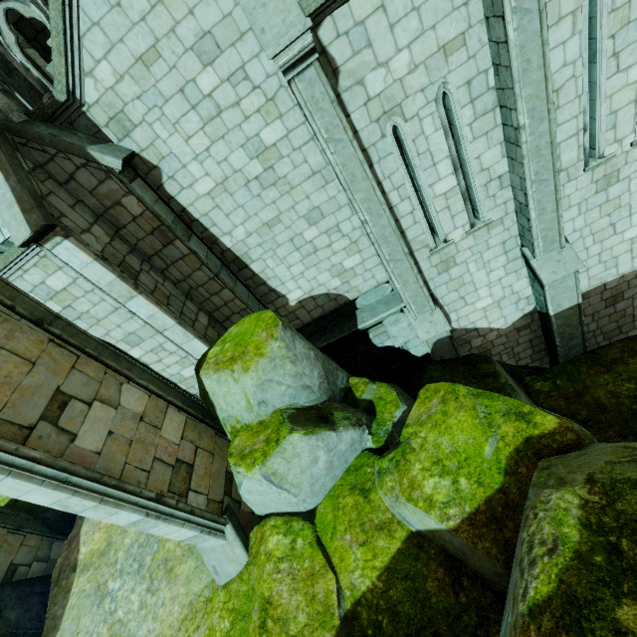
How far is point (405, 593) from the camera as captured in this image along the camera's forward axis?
4.34 metres

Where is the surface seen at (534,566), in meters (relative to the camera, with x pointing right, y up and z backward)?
(1.91, -2.19, -2.81)

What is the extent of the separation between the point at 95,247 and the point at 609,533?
8.18m

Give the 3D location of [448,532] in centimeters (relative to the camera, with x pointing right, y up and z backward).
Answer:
(173, -285, -424)

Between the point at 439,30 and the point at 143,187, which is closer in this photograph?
the point at 439,30

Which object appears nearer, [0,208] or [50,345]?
[50,345]

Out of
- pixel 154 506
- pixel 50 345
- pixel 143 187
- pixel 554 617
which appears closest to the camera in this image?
pixel 554 617

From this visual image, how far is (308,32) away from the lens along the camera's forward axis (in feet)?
13.9

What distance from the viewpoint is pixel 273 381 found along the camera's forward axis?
223 inches

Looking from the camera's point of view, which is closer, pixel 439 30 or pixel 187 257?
pixel 439 30

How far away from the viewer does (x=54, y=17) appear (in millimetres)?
5043

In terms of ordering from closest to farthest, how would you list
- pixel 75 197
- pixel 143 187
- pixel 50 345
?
pixel 50 345
pixel 75 197
pixel 143 187

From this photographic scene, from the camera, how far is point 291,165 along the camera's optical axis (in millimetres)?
7016

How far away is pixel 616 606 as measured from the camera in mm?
2344

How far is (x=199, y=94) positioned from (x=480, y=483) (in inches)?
315

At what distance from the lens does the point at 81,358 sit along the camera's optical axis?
4.72 m

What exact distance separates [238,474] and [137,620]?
421 cm

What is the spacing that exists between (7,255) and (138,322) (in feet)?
8.48

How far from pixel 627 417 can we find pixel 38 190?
40.9ft

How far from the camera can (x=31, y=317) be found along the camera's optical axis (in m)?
4.29

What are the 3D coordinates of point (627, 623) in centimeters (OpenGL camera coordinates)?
(220, -217, -227)

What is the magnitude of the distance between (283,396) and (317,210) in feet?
14.8

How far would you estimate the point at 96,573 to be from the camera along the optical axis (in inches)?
302
